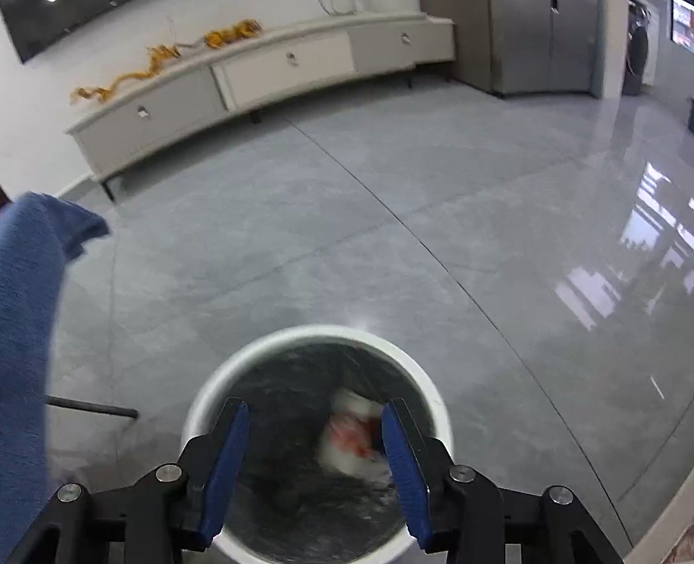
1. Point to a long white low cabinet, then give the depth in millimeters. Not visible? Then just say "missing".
(x=252, y=77), 1197 millimetres
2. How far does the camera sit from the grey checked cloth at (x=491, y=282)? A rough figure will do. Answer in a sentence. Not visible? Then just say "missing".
missing
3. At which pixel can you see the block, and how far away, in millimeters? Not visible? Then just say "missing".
missing
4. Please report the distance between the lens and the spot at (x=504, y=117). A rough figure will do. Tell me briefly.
1241 millimetres from the camera.
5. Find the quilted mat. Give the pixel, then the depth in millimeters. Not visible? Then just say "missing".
missing
